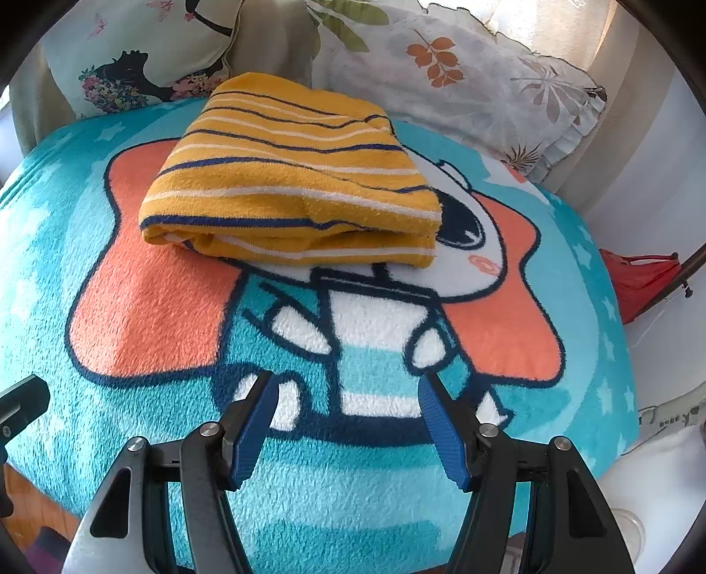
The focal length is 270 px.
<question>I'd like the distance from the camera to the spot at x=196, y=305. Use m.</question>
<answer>0.15 metres or so.</answer>
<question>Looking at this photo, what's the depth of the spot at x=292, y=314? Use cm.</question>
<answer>The camera is 16 centimetres from the spot at x=292, y=314.</answer>
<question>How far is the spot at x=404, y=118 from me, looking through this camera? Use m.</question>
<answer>Close to 0.34 metres.</answer>
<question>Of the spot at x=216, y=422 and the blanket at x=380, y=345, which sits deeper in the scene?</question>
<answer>The blanket at x=380, y=345, it's more distant.</answer>
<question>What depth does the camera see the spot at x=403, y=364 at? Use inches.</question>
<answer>Close to 6 inches.</answer>
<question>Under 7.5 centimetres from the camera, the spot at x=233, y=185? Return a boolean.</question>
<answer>False</answer>
